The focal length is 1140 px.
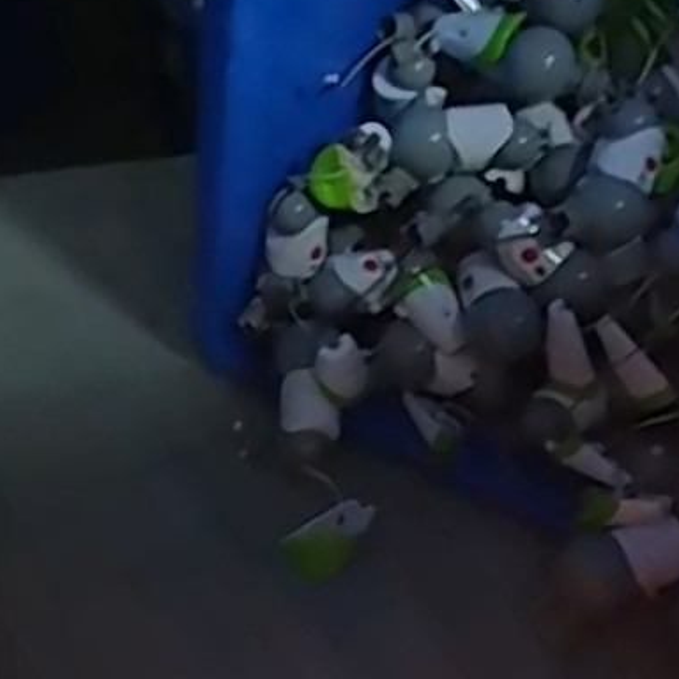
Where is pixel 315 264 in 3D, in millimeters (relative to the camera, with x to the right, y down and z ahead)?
(-13, -38, 580)

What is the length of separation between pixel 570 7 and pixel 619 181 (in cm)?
9.5

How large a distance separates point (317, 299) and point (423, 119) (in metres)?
0.103

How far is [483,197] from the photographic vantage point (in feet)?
1.863

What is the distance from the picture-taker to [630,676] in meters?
0.509

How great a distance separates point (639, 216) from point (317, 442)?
7.34 inches

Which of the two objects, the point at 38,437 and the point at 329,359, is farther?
the point at 38,437

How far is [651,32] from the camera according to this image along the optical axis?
0.576 meters

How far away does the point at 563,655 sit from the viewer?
51.9 cm

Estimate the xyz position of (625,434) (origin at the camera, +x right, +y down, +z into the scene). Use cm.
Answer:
(13.2, 4.4, 54.5)

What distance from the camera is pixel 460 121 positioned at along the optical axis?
0.569m

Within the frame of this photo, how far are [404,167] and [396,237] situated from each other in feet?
0.116

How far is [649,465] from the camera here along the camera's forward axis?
0.539 m

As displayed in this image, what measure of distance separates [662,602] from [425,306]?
0.566 feet

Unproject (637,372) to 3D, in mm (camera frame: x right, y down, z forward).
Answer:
(133, 15, 528)

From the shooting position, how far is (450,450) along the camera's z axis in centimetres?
57.3

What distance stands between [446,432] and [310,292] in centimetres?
9.8

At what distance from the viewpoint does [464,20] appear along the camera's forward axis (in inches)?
22.98

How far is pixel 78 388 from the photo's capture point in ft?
1.996
